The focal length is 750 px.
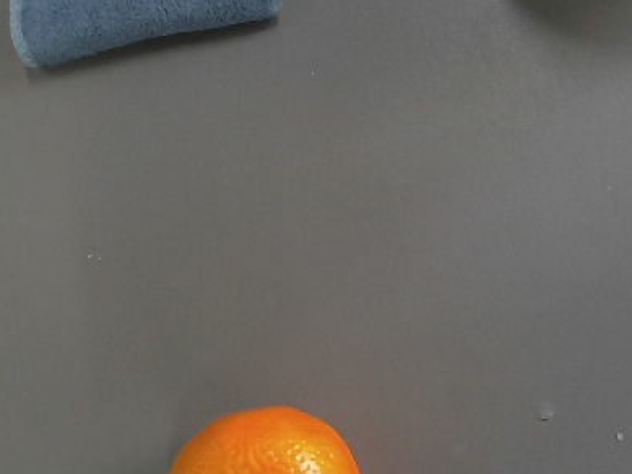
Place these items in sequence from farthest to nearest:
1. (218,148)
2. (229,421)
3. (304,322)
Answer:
(218,148) > (304,322) > (229,421)

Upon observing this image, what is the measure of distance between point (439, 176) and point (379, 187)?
2.5 centimetres

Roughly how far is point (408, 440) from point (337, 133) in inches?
5.17

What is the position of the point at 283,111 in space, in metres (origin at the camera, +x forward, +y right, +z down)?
(0.331, -0.014, -0.055)

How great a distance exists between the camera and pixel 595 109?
0.304 metres

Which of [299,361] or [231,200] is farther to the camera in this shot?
[231,200]

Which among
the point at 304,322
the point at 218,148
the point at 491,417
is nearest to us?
the point at 491,417

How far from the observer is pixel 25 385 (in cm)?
32.9

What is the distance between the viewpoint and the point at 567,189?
0.982ft

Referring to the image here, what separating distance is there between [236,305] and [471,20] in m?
0.157

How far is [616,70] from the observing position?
1.002 ft

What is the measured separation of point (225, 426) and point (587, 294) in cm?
14.7

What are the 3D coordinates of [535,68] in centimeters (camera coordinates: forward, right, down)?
(31.2, 9.1, -6.9)

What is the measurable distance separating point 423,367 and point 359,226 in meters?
0.064

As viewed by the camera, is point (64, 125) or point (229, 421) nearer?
point (229, 421)

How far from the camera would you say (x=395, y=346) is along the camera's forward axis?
0.300 metres

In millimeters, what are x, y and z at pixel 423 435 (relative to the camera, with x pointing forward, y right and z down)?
(291, 42, 78)

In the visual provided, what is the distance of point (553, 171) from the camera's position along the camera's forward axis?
11.89 inches

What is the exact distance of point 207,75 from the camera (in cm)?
34.2

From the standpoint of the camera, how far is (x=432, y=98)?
31.9 centimetres

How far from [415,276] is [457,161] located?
0.051 metres

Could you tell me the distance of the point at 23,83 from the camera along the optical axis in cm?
36.1

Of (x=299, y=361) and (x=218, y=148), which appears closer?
(x=299, y=361)
